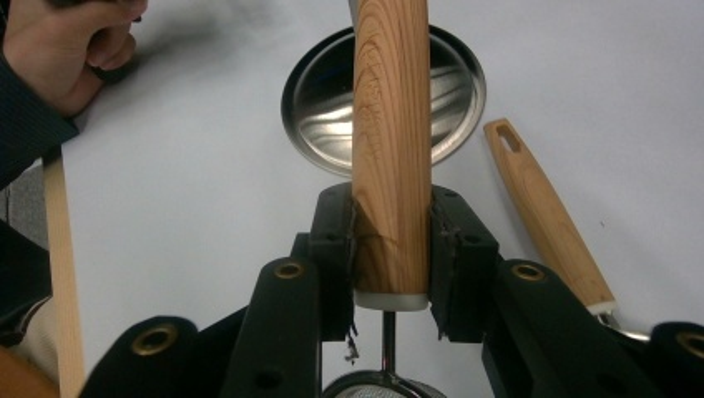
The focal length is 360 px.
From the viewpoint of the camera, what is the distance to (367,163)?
0.097 metres

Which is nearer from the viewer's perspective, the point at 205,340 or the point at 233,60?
the point at 205,340

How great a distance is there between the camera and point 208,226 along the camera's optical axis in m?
0.241

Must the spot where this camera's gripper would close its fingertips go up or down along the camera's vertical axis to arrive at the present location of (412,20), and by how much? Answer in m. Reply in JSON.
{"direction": "up", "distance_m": 0.058}

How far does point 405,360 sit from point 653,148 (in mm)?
192

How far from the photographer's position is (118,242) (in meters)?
0.247

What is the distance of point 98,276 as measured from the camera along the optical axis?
238mm

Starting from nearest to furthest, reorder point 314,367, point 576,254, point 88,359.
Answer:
1. point 314,367
2. point 576,254
3. point 88,359

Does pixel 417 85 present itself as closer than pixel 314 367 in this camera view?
No

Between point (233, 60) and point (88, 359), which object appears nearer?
point (88, 359)

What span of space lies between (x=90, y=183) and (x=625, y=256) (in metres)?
0.359

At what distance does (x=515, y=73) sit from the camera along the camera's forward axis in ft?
0.834

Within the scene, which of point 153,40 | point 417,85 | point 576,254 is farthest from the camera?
point 153,40

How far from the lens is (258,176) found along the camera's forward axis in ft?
0.827

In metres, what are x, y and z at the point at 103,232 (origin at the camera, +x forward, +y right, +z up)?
(0.253, -0.175, -0.024)

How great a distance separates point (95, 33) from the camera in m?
0.273

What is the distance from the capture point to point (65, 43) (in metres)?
0.255

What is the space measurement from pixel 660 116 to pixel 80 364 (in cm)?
38.5

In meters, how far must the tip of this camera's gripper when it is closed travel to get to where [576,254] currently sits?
0.123

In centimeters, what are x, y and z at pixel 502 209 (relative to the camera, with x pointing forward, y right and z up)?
(21.3, 8.9, -0.7)

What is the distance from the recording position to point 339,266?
0.077 m

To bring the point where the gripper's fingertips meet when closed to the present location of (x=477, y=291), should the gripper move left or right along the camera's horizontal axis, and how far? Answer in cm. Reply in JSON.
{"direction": "right", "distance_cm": 1.8}

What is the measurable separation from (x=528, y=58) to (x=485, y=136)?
7.6 cm

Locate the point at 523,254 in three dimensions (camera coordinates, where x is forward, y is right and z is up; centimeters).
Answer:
(20.0, 9.6, -3.1)

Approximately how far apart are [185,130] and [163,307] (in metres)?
0.136

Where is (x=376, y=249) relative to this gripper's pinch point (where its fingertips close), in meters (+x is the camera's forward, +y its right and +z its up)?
(-0.020, -0.003, -0.007)

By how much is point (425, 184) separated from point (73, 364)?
0.247 m
